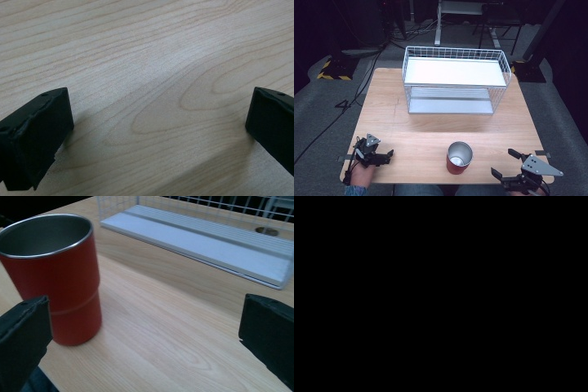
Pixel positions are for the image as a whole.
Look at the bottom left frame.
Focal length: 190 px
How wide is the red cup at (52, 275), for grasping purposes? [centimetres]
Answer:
About 7.9 centimetres across.
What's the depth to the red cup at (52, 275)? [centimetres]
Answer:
Around 15.3 centimetres.
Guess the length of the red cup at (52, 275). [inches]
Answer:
It measures roughly 5.7 inches.
